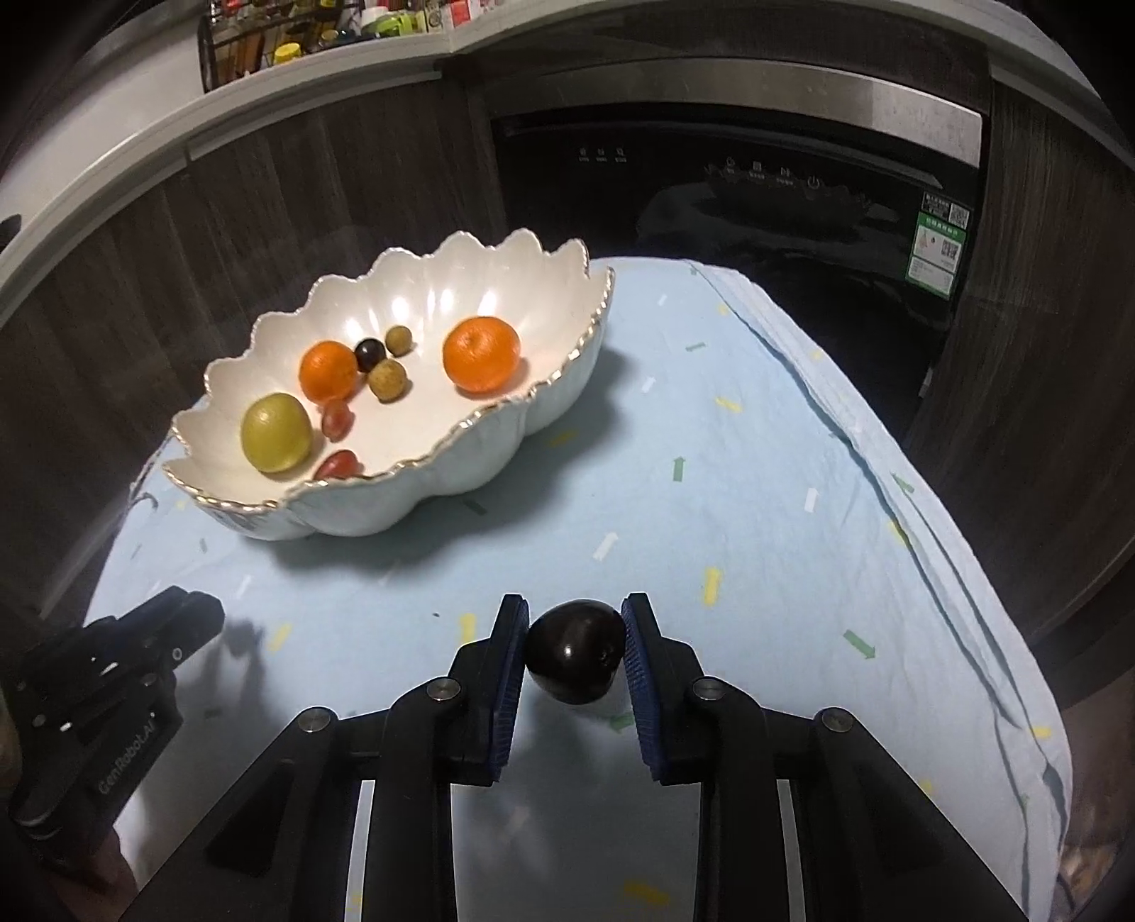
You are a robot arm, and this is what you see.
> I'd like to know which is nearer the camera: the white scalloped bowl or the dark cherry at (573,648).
The dark cherry.
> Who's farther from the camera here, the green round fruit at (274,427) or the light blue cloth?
Probably the green round fruit.
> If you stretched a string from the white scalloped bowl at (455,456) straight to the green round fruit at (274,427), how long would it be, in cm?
About 14.4 cm apart.
